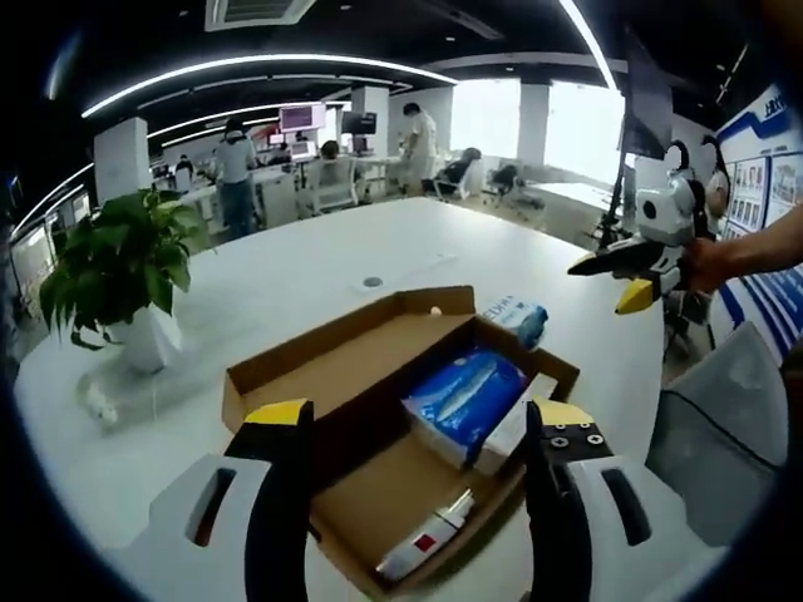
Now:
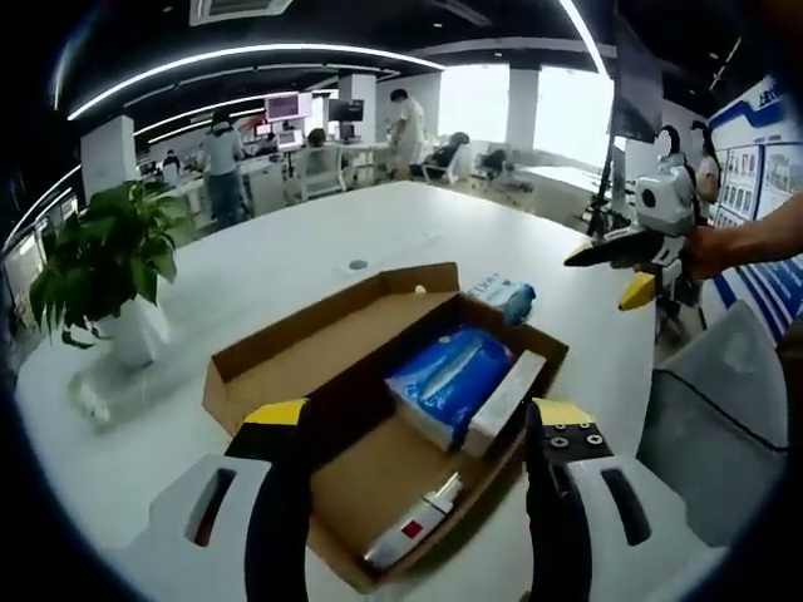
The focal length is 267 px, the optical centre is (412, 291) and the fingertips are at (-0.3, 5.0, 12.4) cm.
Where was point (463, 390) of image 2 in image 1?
[478, 412]
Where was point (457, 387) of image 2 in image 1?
[471, 408]
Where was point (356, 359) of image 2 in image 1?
[375, 380]
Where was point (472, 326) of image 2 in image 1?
[487, 349]
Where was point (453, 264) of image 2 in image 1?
[470, 287]
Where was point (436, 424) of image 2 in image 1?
[450, 444]
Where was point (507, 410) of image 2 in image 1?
[520, 431]
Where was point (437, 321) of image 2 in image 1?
[452, 344]
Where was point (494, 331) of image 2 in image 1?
[509, 354]
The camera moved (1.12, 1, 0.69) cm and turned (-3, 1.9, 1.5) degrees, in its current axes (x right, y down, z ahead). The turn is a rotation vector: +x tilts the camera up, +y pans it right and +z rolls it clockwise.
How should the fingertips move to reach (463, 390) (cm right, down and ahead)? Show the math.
Match in image 1: (478, 412)
Lens distortion: small
With the camera's turn undone = (478, 412) rotated by (3, -1.9, -1.5) degrees = (470, 393)
Disparity in x = 470 − 463 = 7 px, too small to triangulate
Depth by eye ≈ 24.5 cm
Right of the camera ≈ 5.0 cm
Down from the camera ≈ 9.7 cm
Offset = (right, down, depth) − fingertips = (5.0, 9.7, 24.5) − (-0.3, 5.0, 12.4) = (5.3, 4.7, 12.1) cm
Between the fingers? no
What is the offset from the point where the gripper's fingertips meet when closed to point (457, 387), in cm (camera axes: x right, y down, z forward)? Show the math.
Match in image 1: (471, 408)
Lens distortion: small
With the camera's turn undone = (471, 408) rotated by (3, -1.9, -1.5) degrees = (463, 390)
Disparity in x = 463 − 457 = 6 px, too small to triangulate
Depth by eye ≈ 24.6 cm
Right of the camera ≈ 4.3 cm
Down from the camera ≈ 9.3 cm
Offset = (right, down, depth) − fingertips = (4.3, 9.3, 24.6) − (-0.3, 5.0, 12.4) = (4.6, 4.3, 12.2) cm
Between the fingers? no
